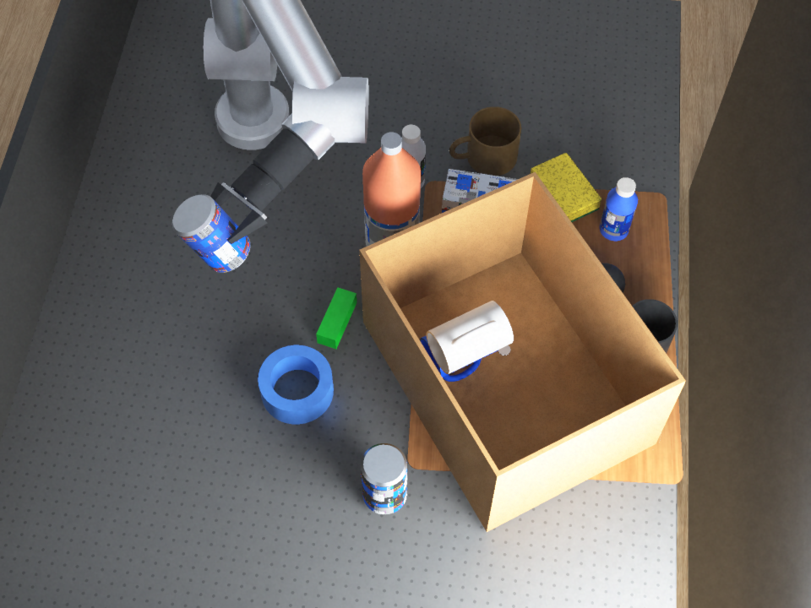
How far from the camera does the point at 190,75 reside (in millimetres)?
2193

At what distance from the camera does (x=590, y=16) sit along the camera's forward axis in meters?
2.270

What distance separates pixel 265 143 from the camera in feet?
6.884

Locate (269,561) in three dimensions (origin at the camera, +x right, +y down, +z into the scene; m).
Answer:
(-0.199, 0.376, 1.738)

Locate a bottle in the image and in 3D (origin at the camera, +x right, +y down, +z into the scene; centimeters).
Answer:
(390,190), at (-2.2, -16.9, 177.3)

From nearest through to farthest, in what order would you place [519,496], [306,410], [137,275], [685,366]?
[519,496] < [306,410] < [137,275] < [685,366]

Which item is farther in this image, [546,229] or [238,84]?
[238,84]

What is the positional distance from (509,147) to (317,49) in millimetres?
412

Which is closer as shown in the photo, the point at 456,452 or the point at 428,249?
the point at 456,452

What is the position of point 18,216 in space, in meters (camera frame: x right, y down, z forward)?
(-0.587, -0.132, 1.806)

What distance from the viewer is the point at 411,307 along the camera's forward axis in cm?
194.4

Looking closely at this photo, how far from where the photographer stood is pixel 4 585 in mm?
1719

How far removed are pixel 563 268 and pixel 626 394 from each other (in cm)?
21.8

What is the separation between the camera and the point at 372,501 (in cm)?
173.4

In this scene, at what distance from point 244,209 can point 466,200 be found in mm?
387

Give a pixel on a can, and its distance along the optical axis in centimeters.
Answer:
(209, 233), 173.5 centimeters

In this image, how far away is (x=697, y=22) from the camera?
308.7cm

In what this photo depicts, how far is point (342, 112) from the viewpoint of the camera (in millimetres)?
1770

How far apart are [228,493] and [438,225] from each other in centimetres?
51.2
